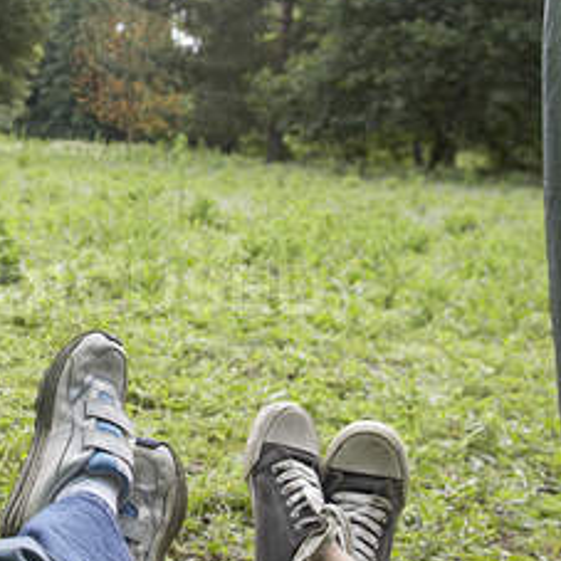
Prompt: Compute the depth of the shoelace located at <310, 512> in camera coordinates. Measure in meters. Digits only.
Response: 1.21

Prompt: Range to the sneaker located at <285, 515>, in meters? Digits only.
Response: 1.21

Prompt: Kindly provide the distance between the surface at <273, 463> and the sneaker located at <285, 515>. Measure in meters. Digits only.
Response: 0.08

